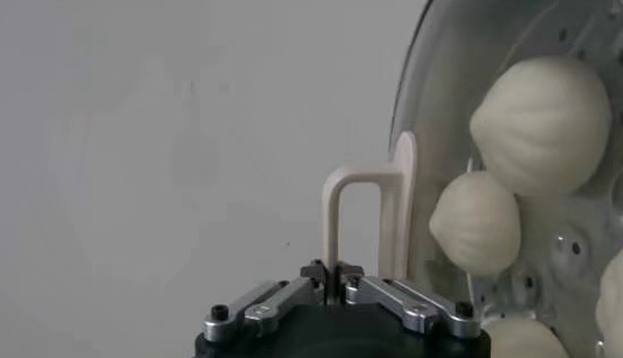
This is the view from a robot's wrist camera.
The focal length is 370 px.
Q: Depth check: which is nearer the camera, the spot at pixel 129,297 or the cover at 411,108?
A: cover at 411,108
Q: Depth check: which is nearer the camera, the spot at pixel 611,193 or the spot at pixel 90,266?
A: spot at pixel 611,193
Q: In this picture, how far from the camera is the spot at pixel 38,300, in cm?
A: 56.2
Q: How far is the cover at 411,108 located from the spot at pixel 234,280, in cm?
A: 38.2
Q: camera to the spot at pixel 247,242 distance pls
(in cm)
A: 54.4
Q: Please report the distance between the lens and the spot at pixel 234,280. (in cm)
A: 55.1
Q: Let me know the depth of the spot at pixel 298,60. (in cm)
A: 51.5
